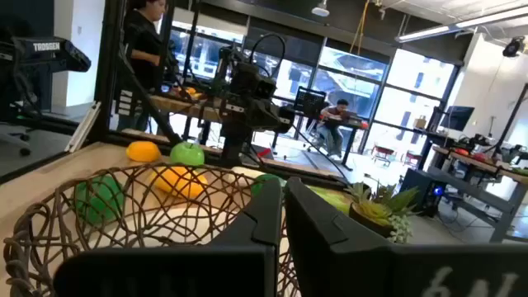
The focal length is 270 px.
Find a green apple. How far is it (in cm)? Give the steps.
Pixel: (187, 152)
Edge pixels: (172, 150), (204, 157)
Span in pixels = √((204 − 172)² + (157 − 150)²) = 33 px
Physical span ≈ 7.6 cm
Distance from the camera = focal length × physical span ÷ span in pixels = 270 × 7.6 ÷ 33 = 62.2 cm
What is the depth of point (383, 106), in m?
4.608
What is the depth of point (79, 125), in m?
0.650
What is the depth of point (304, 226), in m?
0.077
